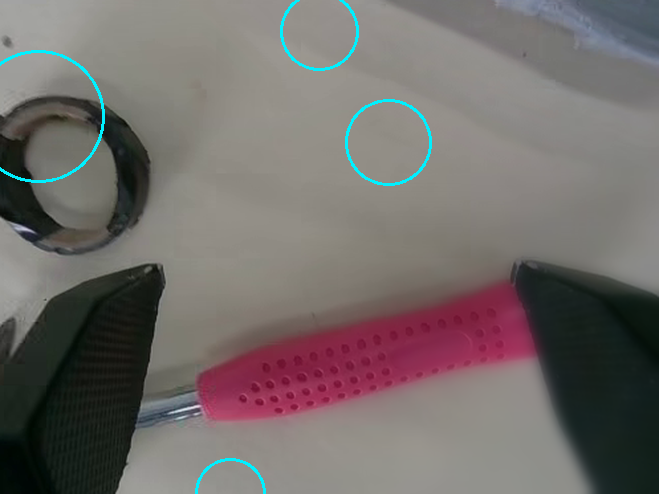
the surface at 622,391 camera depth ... 7 centimetres
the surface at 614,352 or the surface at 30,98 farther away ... the surface at 30,98
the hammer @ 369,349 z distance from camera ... 16 centimetres
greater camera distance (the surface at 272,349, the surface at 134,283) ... the surface at 272,349
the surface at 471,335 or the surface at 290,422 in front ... the surface at 471,335
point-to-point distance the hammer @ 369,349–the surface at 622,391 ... 9 centimetres
